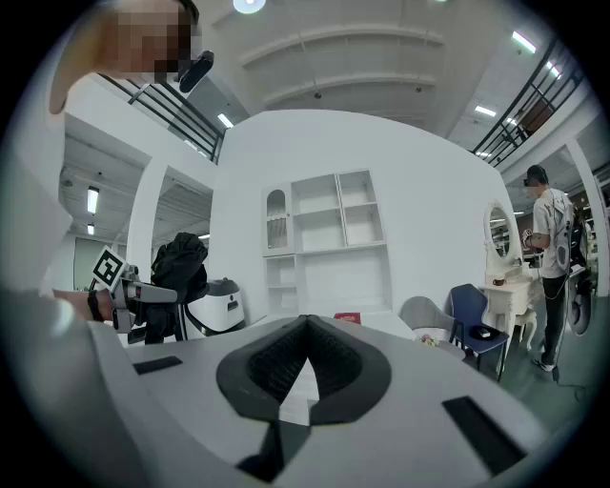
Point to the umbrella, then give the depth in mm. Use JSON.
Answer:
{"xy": [180, 262], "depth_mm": 239}

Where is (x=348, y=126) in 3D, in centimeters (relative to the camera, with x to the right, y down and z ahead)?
(52.2, -150.2, 148.8)

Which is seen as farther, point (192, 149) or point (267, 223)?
point (192, 149)

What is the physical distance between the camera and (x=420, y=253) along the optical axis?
3.625 ft

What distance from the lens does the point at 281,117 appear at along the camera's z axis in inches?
71.70

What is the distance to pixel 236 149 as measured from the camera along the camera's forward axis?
1952 mm

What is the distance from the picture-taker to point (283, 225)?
120.3cm

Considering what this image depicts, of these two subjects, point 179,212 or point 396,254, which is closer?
point 396,254

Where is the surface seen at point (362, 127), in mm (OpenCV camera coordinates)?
(692, -1465, 1437)

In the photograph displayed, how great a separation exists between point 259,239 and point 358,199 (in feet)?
3.663

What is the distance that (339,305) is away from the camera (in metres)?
1.229

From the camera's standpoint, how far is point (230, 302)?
1151mm

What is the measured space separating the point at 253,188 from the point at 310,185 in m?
0.812

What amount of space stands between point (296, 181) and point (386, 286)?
119.0 centimetres

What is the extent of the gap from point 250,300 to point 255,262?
1.424ft

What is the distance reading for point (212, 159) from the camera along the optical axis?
2066mm

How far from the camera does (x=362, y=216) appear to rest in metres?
1.287

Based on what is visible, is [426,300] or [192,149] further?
[192,149]
